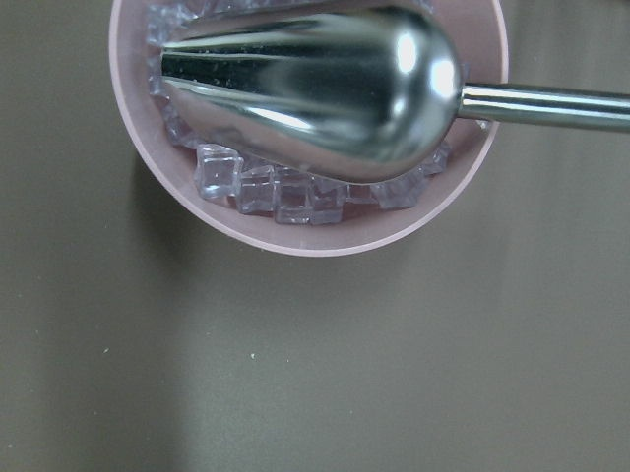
Please identify which of pixel (x=317, y=88) and pixel (x=205, y=262) is nearest the camera. Format: JSON Answer: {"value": "pixel (x=317, y=88)"}
Estimate how far from the lens the metal scoop near (x=306, y=88) is. [cm] Format: JSON Answer: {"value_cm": 21.6}
How far into the scene is pixel (x=129, y=357), counting from the camera, in cm? Format: JSON Answer: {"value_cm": 31.3}
What is the true 3D distance from the metal scoop near (x=306, y=88) to pixel (x=317, y=88), in cm? Format: JSON Answer: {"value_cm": 0.5}
Under 20 centimeters from the camera, pixel (x=539, y=53)? Format: JSON Answer: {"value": false}
Let me check the distance from pixel (x=156, y=156) to pixel (x=227, y=290). [cm] Format: JSON Answer: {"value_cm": 12.5}
For this image, determine the depth of pixel (x=227, y=290). [cm] Format: JSON Answer: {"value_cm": 32.1}
is the camera less than 45 centimeters away from pixel (x=156, y=156)
Format: JSON Answer: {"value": true}
